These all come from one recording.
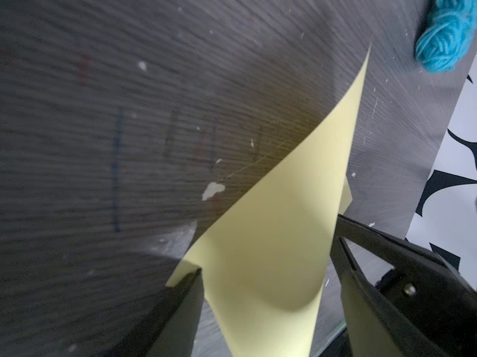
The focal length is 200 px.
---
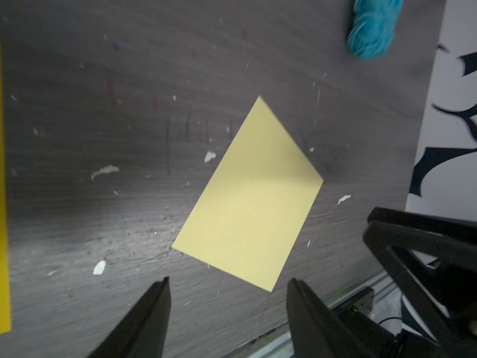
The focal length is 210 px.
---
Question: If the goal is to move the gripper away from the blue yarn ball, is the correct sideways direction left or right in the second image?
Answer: left

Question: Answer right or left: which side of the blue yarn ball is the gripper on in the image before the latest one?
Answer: left

